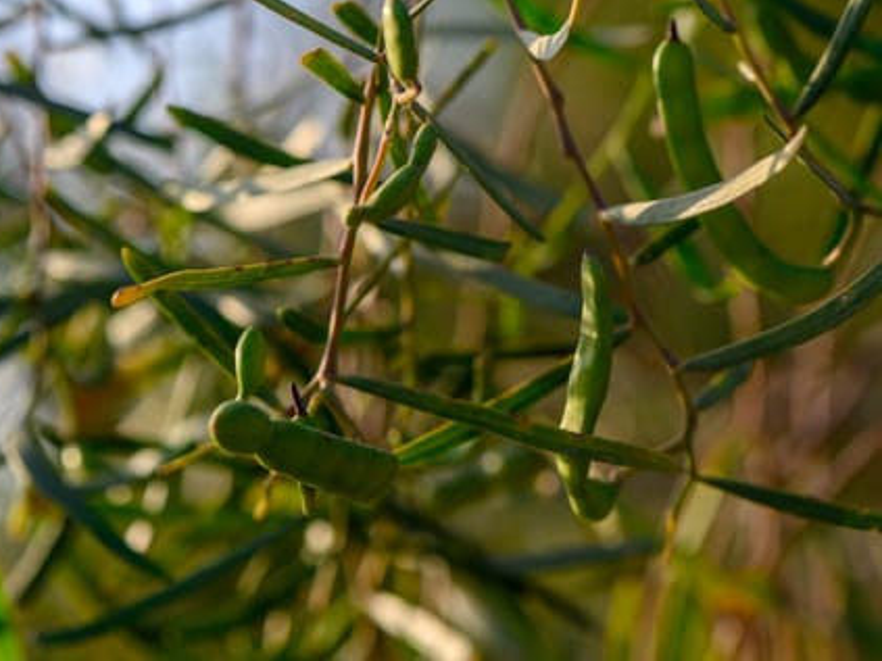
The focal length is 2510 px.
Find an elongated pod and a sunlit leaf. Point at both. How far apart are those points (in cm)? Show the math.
Elongated pod: pixel (707, 174), depth ≈ 46.9 cm
Sunlit leaf: pixel (518, 428), depth ≈ 44.3 cm
Gap across the image ≈ 5.9 cm
Depth gap = 46.9 - 44.3 = 2.6 cm
Total distance = √(gap across the image² + depth gap²) = √(5.9² + 2.6²) = 6.4 cm
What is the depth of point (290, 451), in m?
0.402
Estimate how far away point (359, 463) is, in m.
0.410
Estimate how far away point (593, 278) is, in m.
0.437
